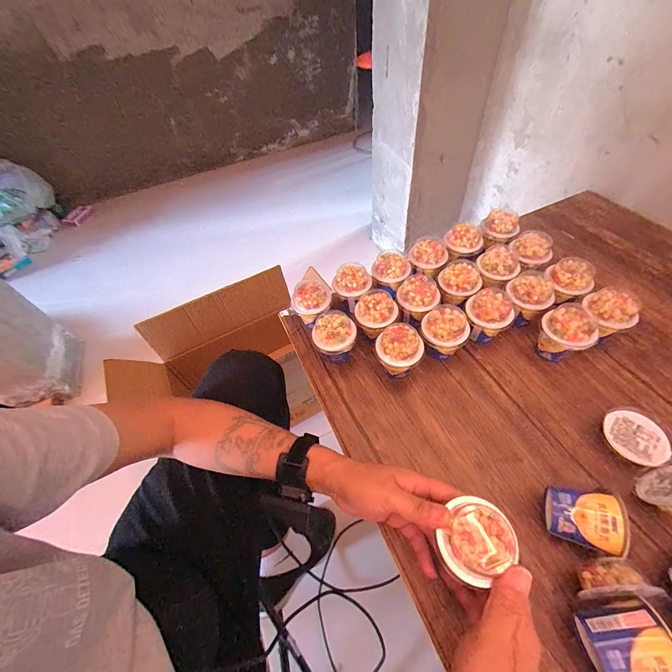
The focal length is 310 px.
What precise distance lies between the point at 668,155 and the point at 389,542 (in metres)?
0.90

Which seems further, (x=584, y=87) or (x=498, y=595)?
(x=584, y=87)

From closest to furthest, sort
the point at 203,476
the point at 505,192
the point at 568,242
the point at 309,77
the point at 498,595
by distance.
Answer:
the point at 498,595 → the point at 203,476 → the point at 568,242 → the point at 505,192 → the point at 309,77

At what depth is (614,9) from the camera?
24.18 inches

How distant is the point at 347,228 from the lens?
1458 mm

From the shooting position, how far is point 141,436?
344mm

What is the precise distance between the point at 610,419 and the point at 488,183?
0.89 m

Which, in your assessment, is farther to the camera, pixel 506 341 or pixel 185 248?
pixel 185 248

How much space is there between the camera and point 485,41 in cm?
80.6

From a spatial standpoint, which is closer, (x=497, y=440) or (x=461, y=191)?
(x=497, y=440)

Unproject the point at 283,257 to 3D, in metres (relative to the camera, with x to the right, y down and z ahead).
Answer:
(-0.238, -0.361, 1.418)

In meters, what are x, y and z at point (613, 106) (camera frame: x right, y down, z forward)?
(0.607, -0.501, 0.677)

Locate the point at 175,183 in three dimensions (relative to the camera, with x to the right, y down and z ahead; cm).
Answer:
(-87.5, -82.9, 168.5)

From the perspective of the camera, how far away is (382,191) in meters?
1.20

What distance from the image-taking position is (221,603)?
0.42m

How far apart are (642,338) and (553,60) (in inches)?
27.59

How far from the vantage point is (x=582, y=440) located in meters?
0.41

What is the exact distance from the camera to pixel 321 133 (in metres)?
1.94

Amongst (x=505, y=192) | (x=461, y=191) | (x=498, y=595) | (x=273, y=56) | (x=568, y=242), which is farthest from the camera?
(x=273, y=56)

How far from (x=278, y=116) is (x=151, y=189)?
944 mm

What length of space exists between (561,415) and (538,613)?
0.774 ft

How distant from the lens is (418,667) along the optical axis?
593 millimetres

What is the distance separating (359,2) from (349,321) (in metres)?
2.08
